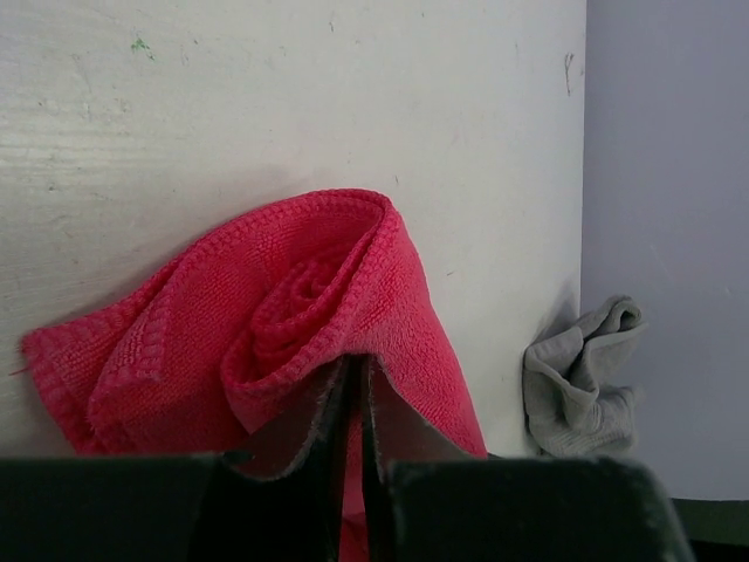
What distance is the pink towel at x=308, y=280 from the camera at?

15 cm.

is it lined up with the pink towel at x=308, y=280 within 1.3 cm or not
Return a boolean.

False

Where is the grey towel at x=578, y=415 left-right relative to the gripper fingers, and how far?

19 cm to the right.

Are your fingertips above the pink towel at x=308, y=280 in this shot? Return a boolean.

False.

